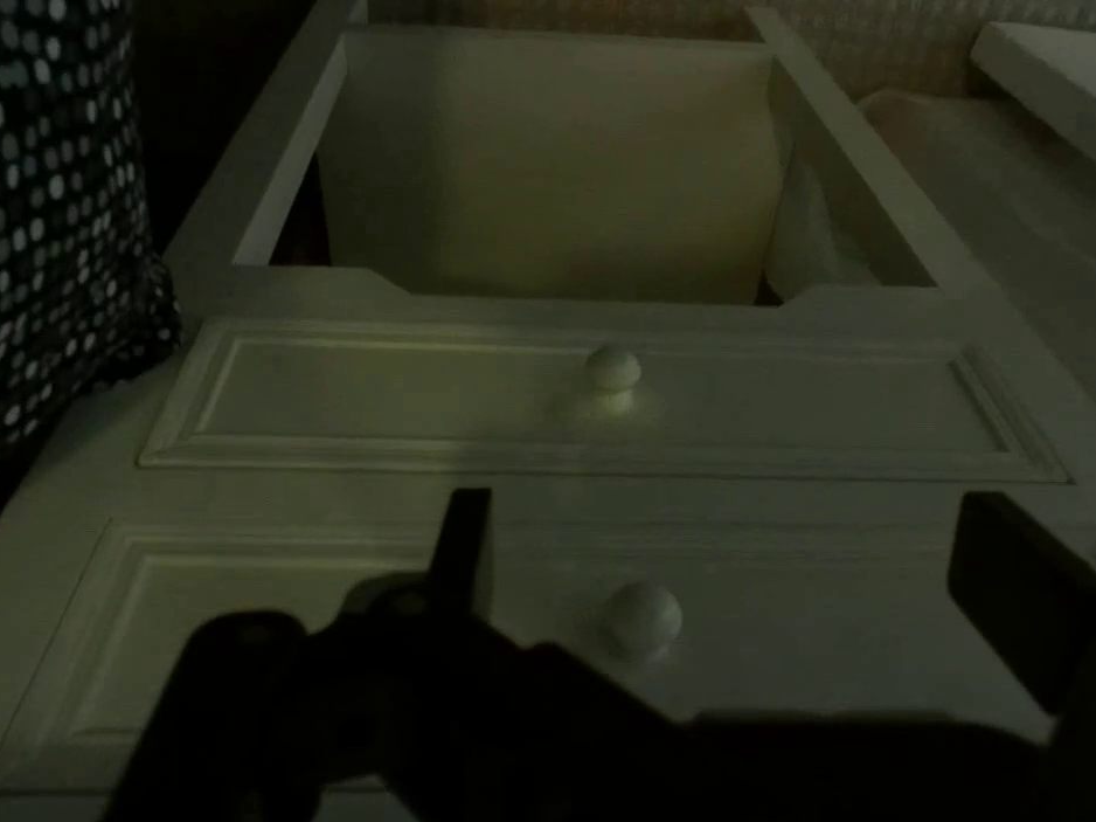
For the round white knob at (643,612), the width is 2.1 cm.
The round white knob at (643,612) sits 21.5 cm from the camera.
